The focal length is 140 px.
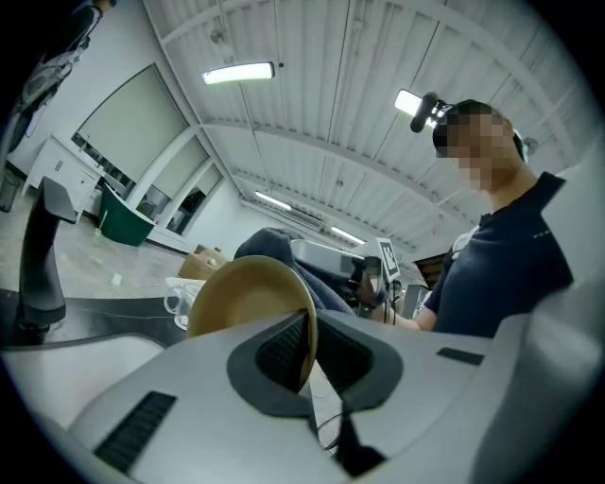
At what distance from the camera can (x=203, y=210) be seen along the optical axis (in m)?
3.596

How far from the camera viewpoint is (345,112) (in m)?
1.376

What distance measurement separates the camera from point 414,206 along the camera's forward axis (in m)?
2.149

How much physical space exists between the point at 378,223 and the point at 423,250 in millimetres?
1292

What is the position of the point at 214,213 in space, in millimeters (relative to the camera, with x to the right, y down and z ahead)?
(-2881, -902, 4080)

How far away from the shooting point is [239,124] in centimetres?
206.3

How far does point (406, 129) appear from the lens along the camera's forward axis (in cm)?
119.4

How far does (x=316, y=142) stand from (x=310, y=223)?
2.762m

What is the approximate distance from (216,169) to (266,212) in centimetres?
204.9

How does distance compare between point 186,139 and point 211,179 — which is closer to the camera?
point 186,139

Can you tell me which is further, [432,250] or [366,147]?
[432,250]

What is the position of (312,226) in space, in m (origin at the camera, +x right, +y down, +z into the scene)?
(0.258, -0.478, 4.524)

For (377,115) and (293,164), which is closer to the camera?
(377,115)

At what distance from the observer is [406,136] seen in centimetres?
125.8

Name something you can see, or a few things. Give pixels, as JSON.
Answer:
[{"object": "bowl", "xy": [248, 302]}]

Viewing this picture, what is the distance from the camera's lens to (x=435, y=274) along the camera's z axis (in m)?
3.059

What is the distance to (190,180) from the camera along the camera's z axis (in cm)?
284.8

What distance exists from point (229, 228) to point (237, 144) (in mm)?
2955
